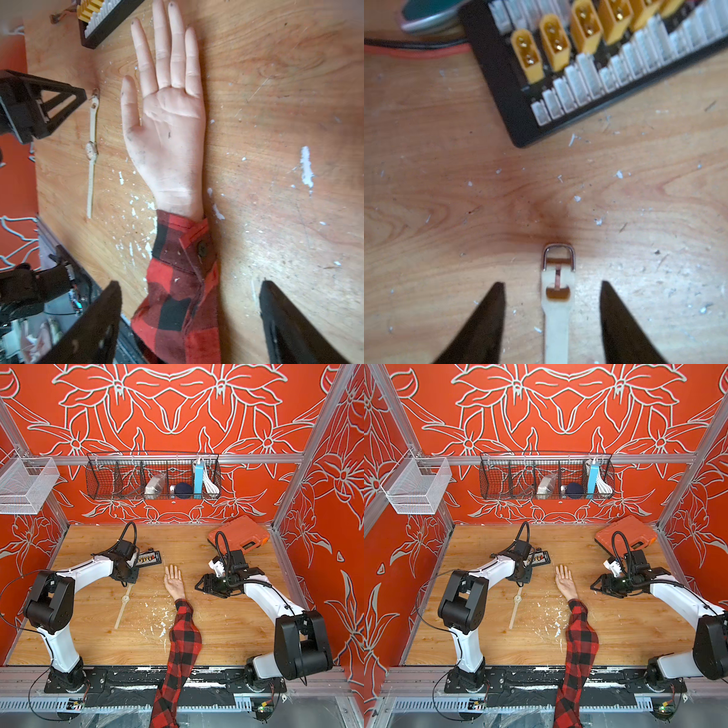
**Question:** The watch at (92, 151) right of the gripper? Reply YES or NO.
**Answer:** NO

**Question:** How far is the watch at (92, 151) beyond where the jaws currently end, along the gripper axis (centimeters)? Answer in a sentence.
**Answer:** Counting only the direction the gripper points, the watch at (92, 151) is ahead of the jaw tips by 28.6 centimetres.

